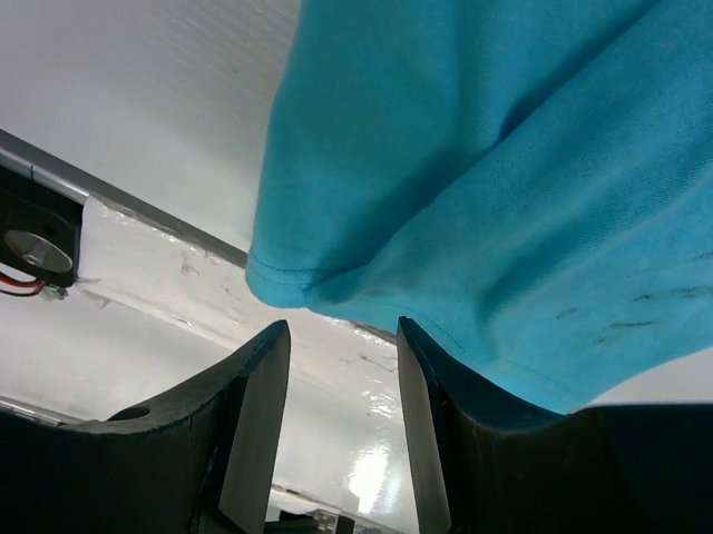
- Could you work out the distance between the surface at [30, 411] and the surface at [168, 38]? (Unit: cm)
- 63.5 centimeters
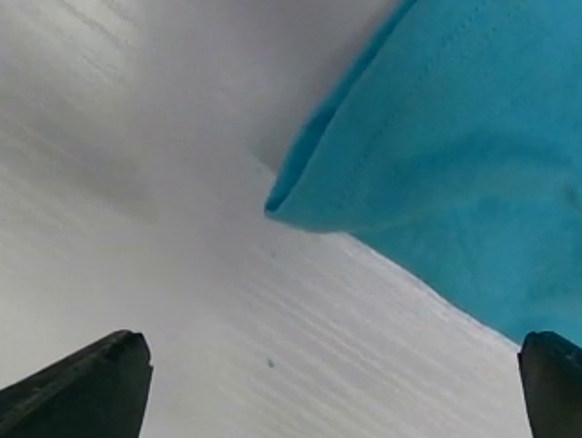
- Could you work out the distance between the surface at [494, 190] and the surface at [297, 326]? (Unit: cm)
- 6.4 centimeters
